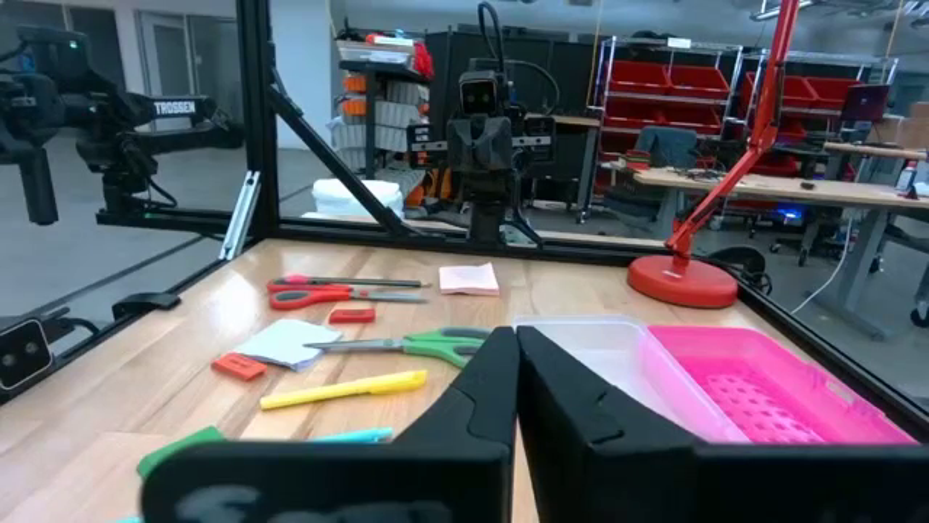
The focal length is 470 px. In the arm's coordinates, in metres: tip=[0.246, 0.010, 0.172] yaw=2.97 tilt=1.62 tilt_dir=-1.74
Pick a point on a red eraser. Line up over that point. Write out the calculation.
Red eraser: pixel (237, 365)
Going straight down, the gripper lands: below the picture
Error right in the picture ≈ -0.199 m
Error up in the picture ≈ 0.261 m
Picture right, in the arm's axes = (cos(yaw), sin(yaw)) = (cos(2.97), sin(2.97)) = (-0.985, 0.171)
Picture up, in the arm's axes = (-sin(yaw), cos(yaw)) = (-0.171, -0.985)
Move = error right * picture right + error up * picture up = -0.199 * (-0.985, 0.171) + 0.261 * (-0.171, -0.985) = (0.151, -0.291) m
New position = tip + move = (0.246, 0.010) + (0.151, -0.291) = (0.397, -0.281) m
Length of the move = sqrt(0.151^2 + (-0.291)^2) = 0.328 m
Lined up before moving (within 0.02 m)? 0.328 >= 0.02, so no
